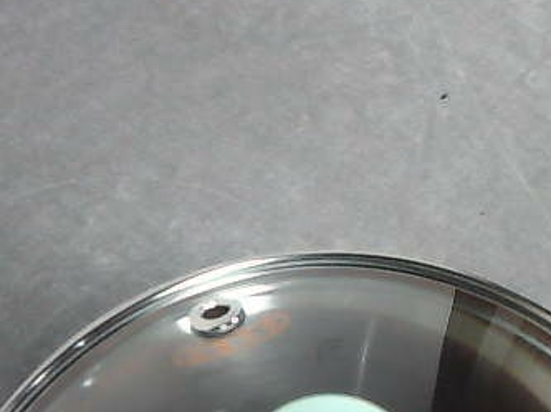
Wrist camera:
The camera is 0.298 metres above the table.
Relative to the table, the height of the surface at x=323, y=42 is 0.000 metres.
